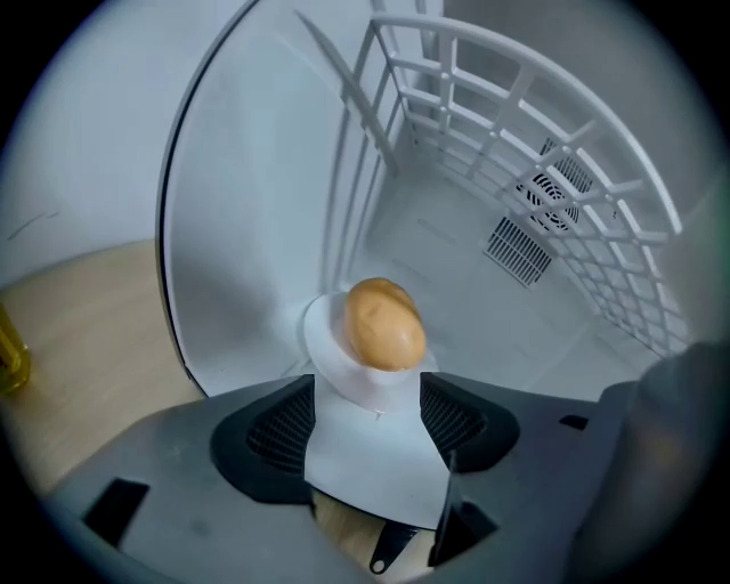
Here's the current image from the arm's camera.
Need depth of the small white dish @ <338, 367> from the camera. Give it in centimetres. 12.8 centimetres
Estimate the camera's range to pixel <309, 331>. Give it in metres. 0.142 metres
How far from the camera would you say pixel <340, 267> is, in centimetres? 19.2 centimetres
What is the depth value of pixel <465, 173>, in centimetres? 14.1 centimetres
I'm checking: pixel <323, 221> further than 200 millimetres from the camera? no
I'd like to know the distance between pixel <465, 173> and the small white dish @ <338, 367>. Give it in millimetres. 219 millimetres
